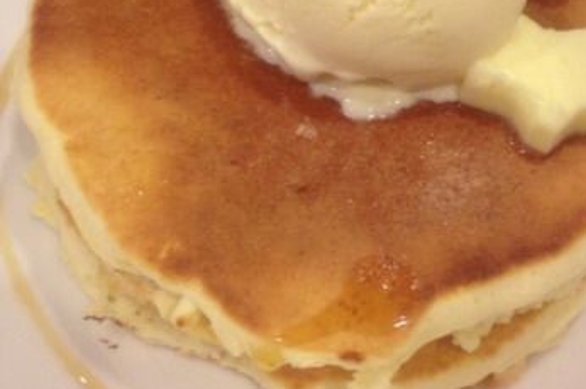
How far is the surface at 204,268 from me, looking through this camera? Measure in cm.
26.4 cm.
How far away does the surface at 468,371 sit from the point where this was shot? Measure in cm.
28.1 cm.
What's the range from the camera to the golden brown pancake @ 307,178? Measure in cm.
27.7 cm.
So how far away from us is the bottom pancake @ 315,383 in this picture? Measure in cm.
27.6 cm.
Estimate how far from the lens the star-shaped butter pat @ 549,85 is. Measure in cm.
28.0 cm.
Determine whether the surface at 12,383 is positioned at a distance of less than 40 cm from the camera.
Yep.
